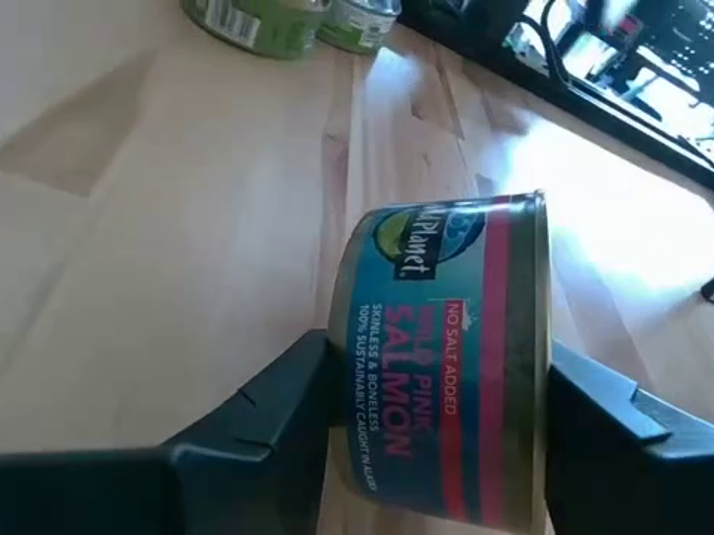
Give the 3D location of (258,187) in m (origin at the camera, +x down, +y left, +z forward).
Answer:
(-0.034, 0.042, 0.210)

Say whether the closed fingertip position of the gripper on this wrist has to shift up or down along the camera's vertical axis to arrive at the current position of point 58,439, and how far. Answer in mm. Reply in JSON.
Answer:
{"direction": "down", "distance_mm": 22}

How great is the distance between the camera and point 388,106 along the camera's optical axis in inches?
12.80

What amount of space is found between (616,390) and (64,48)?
0.813ft

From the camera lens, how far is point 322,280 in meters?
0.190

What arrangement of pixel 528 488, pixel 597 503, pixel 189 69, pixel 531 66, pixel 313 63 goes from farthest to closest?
pixel 531 66 → pixel 313 63 → pixel 189 69 → pixel 528 488 → pixel 597 503

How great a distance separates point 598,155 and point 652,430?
0.469 meters

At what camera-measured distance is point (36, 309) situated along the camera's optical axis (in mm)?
135

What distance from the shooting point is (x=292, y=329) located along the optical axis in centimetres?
16.8

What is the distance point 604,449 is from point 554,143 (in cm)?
41.3

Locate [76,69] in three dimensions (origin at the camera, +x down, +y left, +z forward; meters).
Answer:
(-0.084, 0.118, 0.209)

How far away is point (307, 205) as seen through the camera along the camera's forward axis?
21.6 centimetres

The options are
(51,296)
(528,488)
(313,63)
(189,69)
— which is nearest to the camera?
(528,488)

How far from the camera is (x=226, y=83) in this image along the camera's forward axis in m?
0.254

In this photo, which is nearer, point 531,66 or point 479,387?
point 479,387

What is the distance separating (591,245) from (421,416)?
0.894 ft

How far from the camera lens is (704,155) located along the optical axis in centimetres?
59.3

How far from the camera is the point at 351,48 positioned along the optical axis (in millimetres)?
351

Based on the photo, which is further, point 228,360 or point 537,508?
point 228,360

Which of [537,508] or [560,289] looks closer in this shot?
[537,508]

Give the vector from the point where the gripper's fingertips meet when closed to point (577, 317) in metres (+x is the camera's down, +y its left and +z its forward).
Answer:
(0.008, -0.102, 0.145)

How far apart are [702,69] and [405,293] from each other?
2.699m

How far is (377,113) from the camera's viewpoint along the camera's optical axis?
308 mm

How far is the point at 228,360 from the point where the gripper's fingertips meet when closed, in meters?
0.070

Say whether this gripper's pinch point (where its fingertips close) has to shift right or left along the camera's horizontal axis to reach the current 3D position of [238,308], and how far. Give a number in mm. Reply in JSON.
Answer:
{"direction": "left", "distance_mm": 56}

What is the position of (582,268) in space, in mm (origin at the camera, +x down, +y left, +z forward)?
(0, -140, 293)

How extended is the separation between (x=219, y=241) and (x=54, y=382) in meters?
0.072
